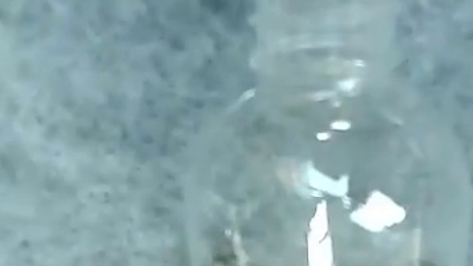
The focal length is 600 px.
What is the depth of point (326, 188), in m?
0.10
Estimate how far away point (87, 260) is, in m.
0.12
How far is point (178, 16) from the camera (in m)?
0.10
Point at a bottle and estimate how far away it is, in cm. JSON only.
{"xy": [328, 188], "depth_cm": 10.3}
